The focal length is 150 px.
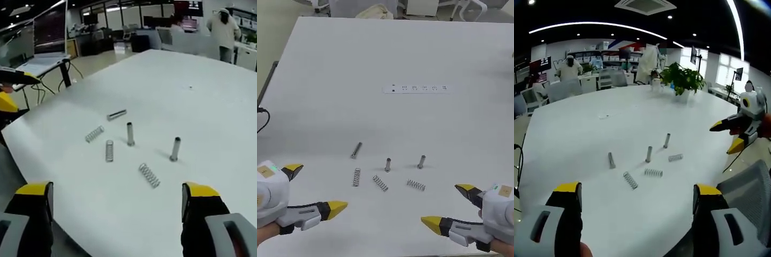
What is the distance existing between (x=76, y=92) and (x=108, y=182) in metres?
0.43

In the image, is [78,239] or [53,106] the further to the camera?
[53,106]

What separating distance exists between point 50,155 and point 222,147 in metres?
0.41

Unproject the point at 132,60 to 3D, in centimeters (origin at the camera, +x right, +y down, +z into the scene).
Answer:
(3.1, -42.8, 87.5)

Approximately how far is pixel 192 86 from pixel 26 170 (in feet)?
2.06

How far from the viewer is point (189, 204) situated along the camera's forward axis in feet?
0.23

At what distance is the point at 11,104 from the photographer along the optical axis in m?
0.18

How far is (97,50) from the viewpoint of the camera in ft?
14.54

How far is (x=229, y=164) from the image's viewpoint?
0.26 meters

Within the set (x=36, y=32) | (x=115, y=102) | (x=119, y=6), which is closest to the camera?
(x=115, y=102)

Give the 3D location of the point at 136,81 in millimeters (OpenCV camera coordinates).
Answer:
(36, -194, 600)

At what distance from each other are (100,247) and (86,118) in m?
0.35

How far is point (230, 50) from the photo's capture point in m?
1.75

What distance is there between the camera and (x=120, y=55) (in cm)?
399.9

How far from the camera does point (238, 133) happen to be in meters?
0.33

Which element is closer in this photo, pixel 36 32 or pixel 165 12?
pixel 36 32

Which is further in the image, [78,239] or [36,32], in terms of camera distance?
[36,32]

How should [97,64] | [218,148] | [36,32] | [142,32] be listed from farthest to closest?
[142,32]
[97,64]
[36,32]
[218,148]

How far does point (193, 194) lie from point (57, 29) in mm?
667

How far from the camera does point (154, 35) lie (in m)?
3.79

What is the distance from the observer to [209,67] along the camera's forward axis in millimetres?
718

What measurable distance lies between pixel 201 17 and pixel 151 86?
3.10 meters

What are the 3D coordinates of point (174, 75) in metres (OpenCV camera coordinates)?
(0.216, -0.240, 0.633)
